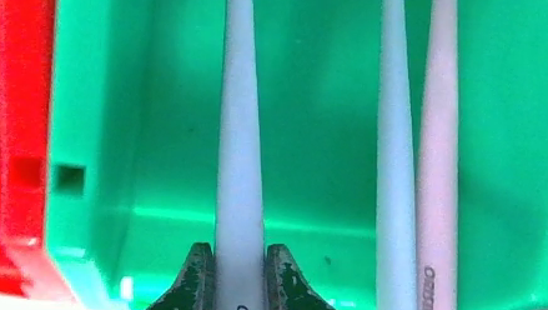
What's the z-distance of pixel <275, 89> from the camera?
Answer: 0.184 m
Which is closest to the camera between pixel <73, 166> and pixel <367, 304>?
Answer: Pixel <73, 166>
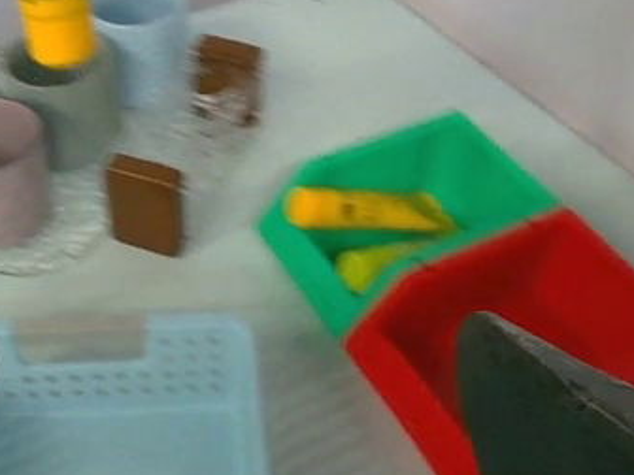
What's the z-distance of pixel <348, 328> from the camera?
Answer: 0.553 m
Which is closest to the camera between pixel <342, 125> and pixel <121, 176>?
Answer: Pixel <121, 176>
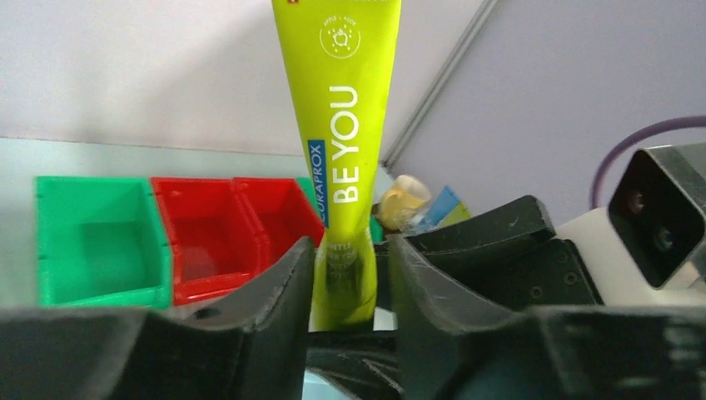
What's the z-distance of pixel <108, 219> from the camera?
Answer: 0.504 m
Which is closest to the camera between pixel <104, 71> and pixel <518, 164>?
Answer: Pixel <104, 71>
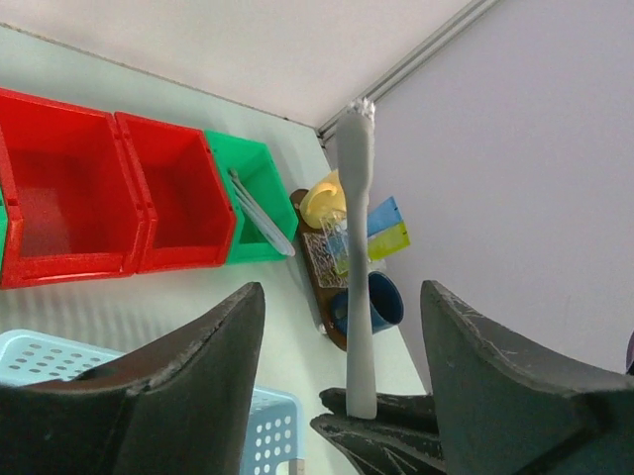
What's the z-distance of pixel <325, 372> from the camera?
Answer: 0.649 m
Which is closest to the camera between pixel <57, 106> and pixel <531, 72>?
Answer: Pixel <57, 106>
